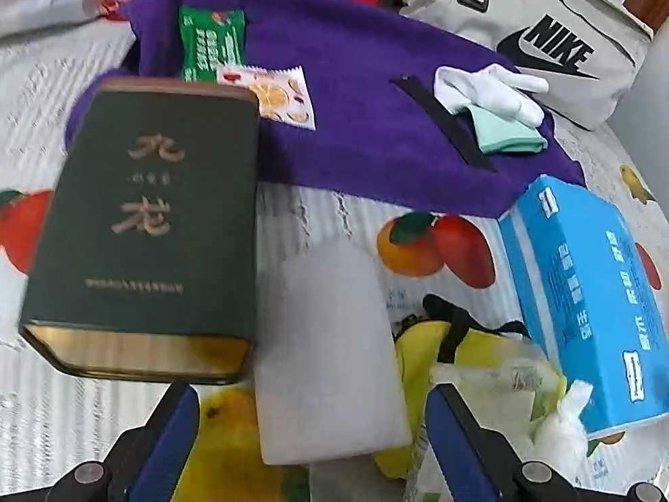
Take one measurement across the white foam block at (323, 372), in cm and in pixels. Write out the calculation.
Actual size ≈ 8.0 cm
Edge pixels: (302, 252), (339, 459)
Size in pixels = sqrt((339 - 302)^2 + (459 - 252)^2) = 210 px
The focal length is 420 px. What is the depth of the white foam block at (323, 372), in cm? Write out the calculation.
Distance = focal length * actual size / size in pixels = 420 * 8.0 / 210 = 16.0 cm
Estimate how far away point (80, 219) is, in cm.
12.2
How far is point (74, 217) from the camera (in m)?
0.122
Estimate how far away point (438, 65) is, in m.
0.347
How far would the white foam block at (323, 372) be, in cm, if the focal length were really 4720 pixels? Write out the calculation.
Distance = focal length * actual size / size in pixels = 4720 * 8.0 / 210 = 179.8 cm
